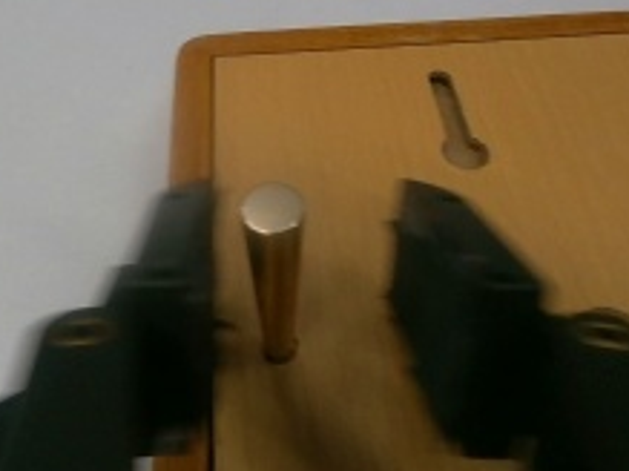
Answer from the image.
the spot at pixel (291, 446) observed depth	85 mm
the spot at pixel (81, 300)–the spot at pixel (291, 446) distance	71 mm
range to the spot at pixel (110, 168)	157 mm
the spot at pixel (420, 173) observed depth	132 mm
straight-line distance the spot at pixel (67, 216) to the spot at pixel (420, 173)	84 mm
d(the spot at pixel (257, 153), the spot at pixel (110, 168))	47 mm
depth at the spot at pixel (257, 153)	133 mm
